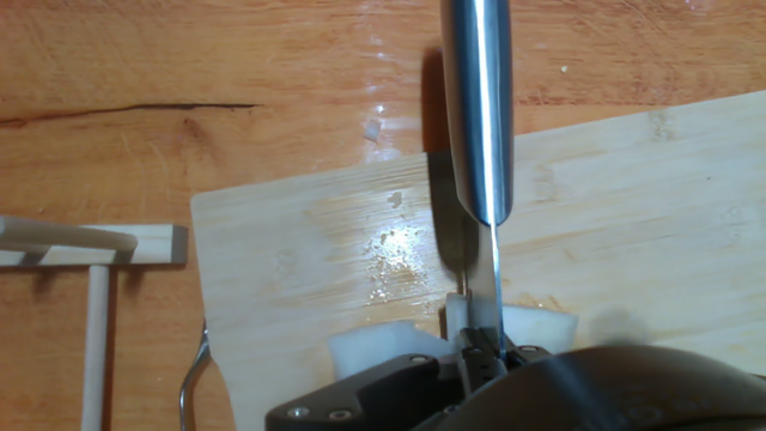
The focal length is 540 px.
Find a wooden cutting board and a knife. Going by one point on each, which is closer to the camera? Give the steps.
Wooden cutting board: pixel (634, 238), depth ≈ 27.1 cm
Knife: pixel (474, 18), depth ≈ 17.0 cm
Comparison: 17.0 < 27.1
Closer: knife
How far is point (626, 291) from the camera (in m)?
0.268
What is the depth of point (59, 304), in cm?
28.0
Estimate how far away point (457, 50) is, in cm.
17.4
